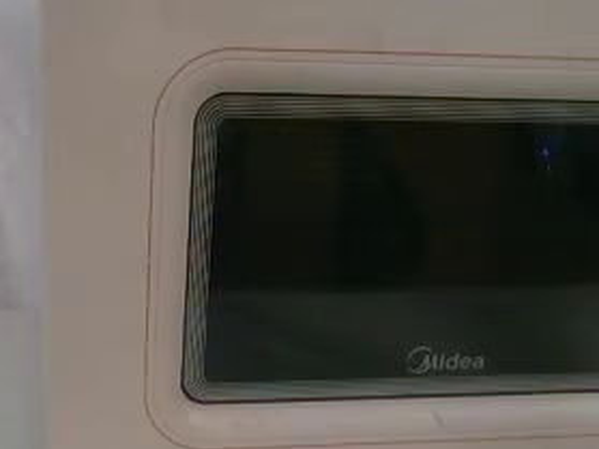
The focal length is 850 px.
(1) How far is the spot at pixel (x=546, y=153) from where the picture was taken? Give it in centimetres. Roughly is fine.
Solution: 36 centimetres
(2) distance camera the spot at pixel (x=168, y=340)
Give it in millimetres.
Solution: 330 millimetres
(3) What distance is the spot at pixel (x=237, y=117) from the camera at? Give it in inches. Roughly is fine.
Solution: 12 inches
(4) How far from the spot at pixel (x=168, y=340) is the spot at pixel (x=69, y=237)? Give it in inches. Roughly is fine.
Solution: 2 inches
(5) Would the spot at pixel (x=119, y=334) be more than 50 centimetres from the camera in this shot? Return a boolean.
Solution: False
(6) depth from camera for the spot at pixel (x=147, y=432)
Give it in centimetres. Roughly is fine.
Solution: 34 centimetres
